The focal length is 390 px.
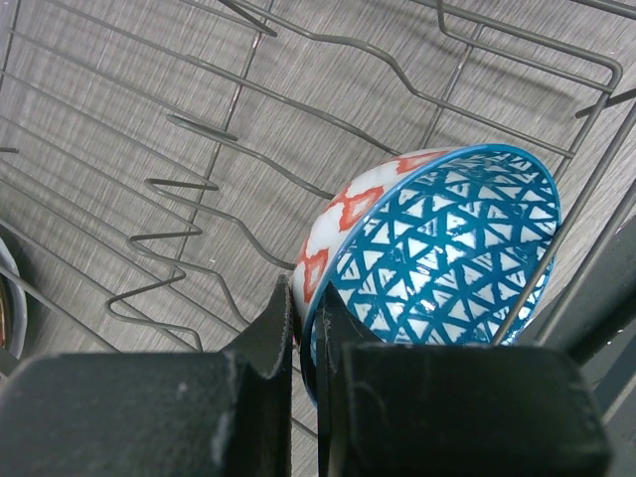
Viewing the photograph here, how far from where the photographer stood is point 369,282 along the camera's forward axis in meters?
0.169

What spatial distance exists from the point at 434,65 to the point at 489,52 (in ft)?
0.091

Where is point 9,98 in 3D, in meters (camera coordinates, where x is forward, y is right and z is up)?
(0.309, -0.248, 0.113)

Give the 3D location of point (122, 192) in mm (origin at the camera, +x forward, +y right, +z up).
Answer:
(284, -144, 35)

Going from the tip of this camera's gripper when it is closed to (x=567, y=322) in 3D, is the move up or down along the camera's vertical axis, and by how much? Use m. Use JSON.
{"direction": "down", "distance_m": 0.025}

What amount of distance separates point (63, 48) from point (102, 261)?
162 millimetres

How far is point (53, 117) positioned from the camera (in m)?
0.297

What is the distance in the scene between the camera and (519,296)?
0.160m

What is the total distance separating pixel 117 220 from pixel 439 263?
9.24 inches

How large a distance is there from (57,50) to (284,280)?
283 millimetres

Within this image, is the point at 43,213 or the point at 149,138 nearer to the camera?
the point at 149,138

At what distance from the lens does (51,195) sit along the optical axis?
307mm

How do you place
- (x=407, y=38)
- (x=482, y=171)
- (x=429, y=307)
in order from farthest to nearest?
(x=407, y=38), (x=429, y=307), (x=482, y=171)

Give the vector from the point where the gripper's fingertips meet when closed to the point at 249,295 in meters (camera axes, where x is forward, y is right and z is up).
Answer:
(0.111, -0.043, -0.018)

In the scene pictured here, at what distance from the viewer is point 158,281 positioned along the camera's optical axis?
281 mm

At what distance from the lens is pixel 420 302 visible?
17.6 centimetres

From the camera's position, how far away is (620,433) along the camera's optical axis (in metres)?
0.199

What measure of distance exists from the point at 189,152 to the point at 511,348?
10.25 inches

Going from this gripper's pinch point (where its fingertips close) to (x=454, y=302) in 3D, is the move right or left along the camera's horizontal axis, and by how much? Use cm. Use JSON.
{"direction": "right", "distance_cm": 6.5}

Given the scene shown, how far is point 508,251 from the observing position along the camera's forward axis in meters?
0.166

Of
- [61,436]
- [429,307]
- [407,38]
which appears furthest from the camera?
[407,38]

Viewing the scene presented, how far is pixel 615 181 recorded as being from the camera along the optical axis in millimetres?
191

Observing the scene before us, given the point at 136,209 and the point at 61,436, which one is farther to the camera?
the point at 136,209

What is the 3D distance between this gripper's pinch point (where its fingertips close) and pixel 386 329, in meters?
0.046

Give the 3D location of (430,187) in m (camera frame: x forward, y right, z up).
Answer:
(0.153, 0.044, 0.021)

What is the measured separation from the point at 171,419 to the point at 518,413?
0.091ft

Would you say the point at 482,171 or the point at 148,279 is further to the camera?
the point at 148,279
